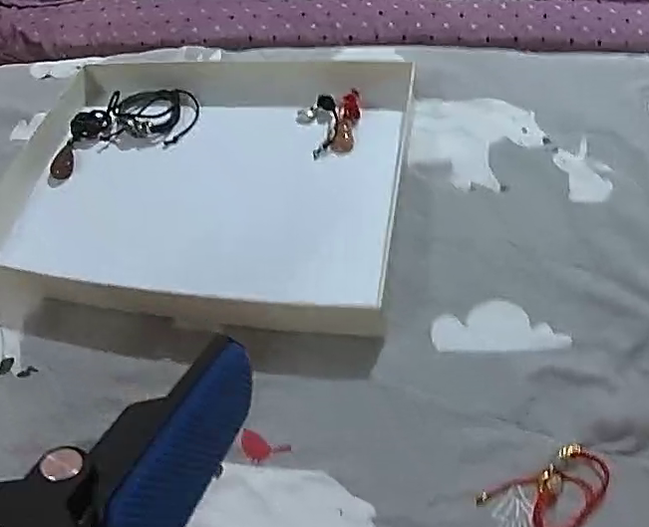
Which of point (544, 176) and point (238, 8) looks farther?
point (238, 8)

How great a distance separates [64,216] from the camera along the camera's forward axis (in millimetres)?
472

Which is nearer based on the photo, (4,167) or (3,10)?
(4,167)

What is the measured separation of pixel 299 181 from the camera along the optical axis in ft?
1.50

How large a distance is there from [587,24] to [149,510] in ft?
3.71

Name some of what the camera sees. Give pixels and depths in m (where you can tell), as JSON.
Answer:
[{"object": "white shallow tray", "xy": [382, 222]}, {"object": "brown pendant", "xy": [62, 165], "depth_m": 0.498}, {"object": "small red-and-brown charm", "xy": [337, 118], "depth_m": 0.482}, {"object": "red cord bracelet", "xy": [561, 491]}]

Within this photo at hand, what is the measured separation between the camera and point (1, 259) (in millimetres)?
453

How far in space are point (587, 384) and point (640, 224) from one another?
13.0 cm

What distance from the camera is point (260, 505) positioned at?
0.32 metres

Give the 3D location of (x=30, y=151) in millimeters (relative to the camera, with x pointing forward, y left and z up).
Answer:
(490, 263, 83)

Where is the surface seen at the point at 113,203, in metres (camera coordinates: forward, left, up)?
(0.472, 0.171, 0.041)

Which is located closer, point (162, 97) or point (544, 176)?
point (544, 176)

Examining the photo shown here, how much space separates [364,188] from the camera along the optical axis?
0.44 metres

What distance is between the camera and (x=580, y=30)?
3.240ft

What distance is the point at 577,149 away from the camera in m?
0.43

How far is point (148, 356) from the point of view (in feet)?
1.26

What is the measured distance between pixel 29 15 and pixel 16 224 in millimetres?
1118

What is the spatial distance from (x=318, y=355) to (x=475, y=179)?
172 millimetres
